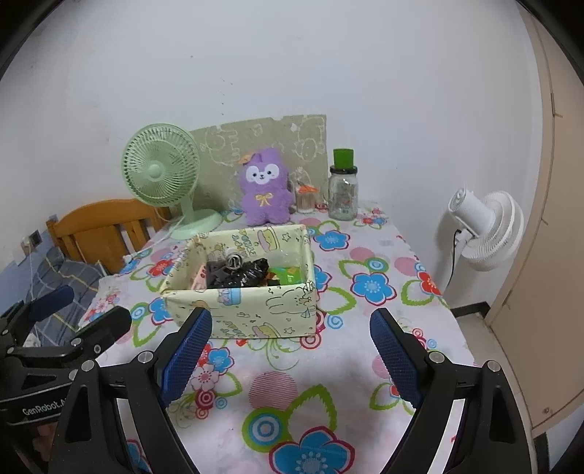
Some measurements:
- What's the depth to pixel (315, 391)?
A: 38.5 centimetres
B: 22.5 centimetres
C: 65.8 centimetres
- B: 22.5 centimetres
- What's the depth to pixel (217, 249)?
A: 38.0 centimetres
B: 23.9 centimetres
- A: 38.0 centimetres
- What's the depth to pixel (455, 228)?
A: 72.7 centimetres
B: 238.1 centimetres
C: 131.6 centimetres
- A: 72.7 centimetres
